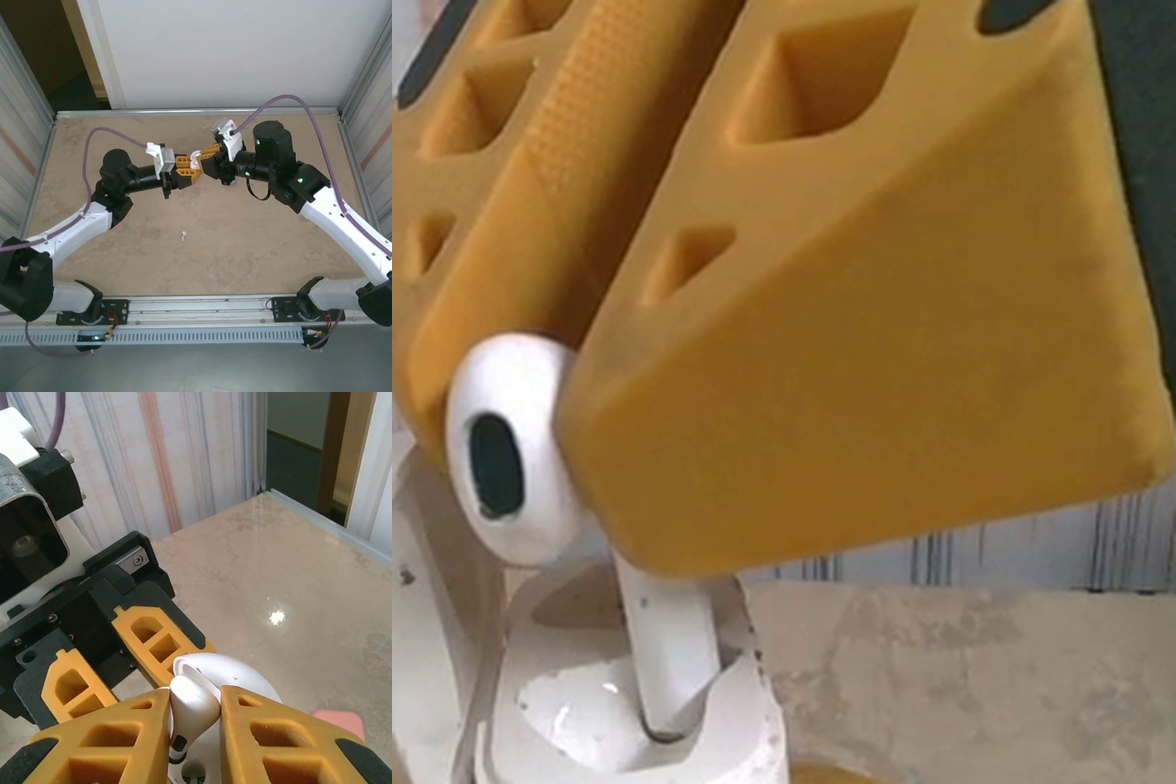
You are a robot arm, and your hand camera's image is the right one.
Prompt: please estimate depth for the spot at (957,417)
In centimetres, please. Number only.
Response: 7.2

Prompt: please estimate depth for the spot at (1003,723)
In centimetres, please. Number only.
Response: 58.4

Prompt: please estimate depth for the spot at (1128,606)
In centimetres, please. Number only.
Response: 68.3

